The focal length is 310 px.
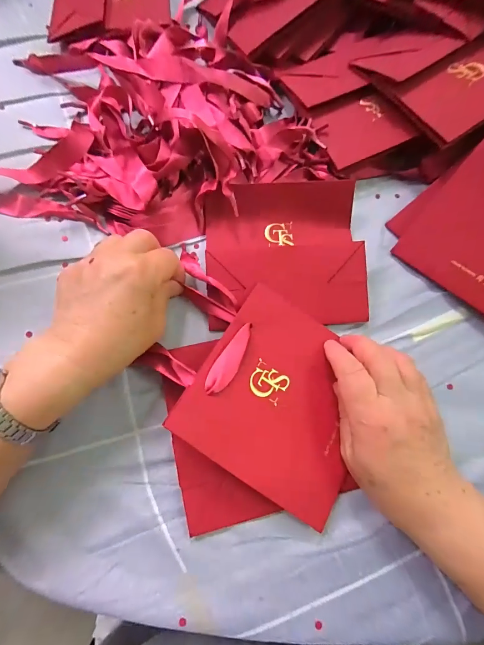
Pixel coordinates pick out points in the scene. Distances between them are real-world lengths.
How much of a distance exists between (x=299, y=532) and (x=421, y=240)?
272 millimetres

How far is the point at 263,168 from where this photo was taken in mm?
310

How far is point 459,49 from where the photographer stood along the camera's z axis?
0.299 meters

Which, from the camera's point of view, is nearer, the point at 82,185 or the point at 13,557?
the point at 13,557

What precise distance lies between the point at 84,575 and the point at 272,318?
9.14 inches

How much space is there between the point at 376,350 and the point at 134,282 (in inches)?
7.33

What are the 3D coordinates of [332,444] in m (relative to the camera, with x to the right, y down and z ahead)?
(0.072, 0.097, 0.245)

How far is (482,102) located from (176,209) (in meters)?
0.299

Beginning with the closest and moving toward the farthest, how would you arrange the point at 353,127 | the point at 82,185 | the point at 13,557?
the point at 13,557
the point at 82,185
the point at 353,127

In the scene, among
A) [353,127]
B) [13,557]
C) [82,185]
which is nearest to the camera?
[13,557]

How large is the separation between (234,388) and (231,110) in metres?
0.272

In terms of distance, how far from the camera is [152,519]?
233 mm

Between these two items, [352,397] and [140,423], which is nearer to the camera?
[352,397]

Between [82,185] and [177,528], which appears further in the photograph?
[82,185]

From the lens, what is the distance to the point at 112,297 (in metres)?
0.210

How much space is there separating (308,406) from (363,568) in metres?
0.122

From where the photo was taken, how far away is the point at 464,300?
11.04 inches

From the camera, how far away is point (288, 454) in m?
0.236

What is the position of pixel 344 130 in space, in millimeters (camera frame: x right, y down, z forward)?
(103, -193, 311)

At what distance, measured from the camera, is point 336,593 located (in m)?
0.224

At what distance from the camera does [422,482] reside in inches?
7.92

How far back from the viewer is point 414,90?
11.72 inches

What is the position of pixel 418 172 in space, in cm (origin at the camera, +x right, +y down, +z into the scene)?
(18.0, -15.3, 31.7)
